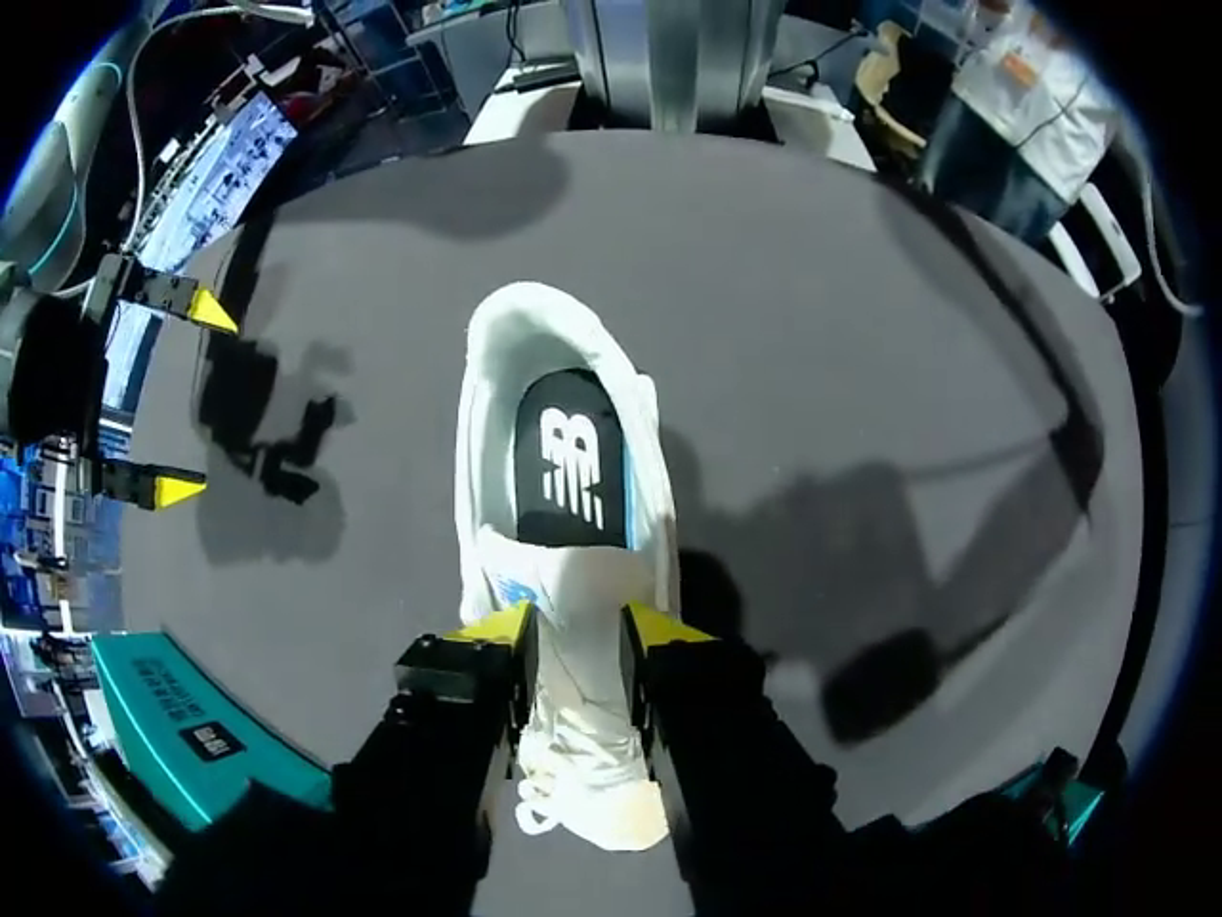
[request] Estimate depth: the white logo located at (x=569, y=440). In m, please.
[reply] 0.20 metres
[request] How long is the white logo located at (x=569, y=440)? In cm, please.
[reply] 5 centimetres
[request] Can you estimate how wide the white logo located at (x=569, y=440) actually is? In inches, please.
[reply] 1 inch
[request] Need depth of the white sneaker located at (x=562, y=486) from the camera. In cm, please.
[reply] 19 centimetres
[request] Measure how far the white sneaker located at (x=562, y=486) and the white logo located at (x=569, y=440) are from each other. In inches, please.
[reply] 1 inch
